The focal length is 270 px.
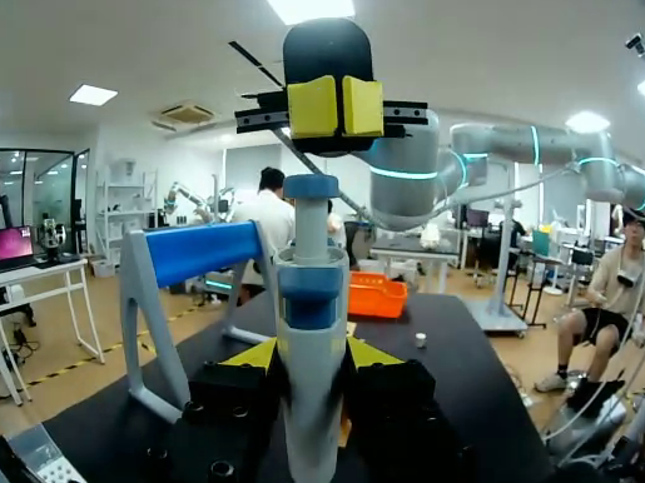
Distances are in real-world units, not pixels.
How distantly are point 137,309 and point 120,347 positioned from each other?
76.15 inches

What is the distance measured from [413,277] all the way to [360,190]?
8.826 ft

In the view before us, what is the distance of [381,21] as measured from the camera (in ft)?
5.253

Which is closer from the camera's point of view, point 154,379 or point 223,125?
point 154,379

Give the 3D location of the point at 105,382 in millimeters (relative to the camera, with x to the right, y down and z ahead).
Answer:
(-1331, 886, 1060)

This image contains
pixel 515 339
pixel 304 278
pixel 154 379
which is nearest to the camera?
pixel 304 278

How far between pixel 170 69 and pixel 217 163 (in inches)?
161.42

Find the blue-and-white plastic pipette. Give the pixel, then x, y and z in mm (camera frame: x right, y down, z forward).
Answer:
(309,290), at (-4, 16, 84)

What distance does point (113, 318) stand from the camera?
74.70 inches

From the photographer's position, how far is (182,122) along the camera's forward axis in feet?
12.558

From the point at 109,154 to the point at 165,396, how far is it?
4873 mm

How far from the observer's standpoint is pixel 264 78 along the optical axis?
272.2cm

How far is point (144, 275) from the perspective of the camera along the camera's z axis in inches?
9.56

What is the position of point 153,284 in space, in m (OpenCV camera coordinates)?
(-0.188, 0.049, 0.251)

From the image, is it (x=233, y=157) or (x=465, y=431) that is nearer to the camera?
(x=465, y=431)

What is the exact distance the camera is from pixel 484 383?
37.9cm

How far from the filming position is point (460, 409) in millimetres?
322

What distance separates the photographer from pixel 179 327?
2007 millimetres
